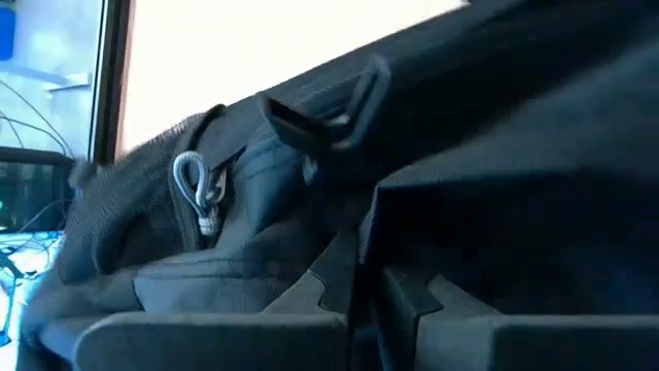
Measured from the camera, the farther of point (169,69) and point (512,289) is point (169,69).
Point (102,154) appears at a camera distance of 353 millimetres.
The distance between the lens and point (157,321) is 34 millimetres.
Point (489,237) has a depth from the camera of 116 millimetres.
